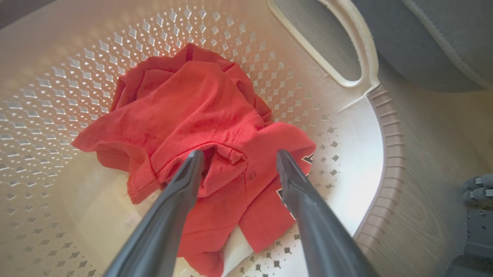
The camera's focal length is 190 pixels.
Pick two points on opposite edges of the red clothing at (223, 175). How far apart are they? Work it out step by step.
Actual size: about 19.6 cm
Endpoints: (126, 73), (280, 235)
Size in pixels = sqrt((280 - 126)^2 + (235 - 73)^2) = 224 px
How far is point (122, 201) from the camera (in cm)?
20.4
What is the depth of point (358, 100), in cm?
13.2
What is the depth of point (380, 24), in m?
0.255
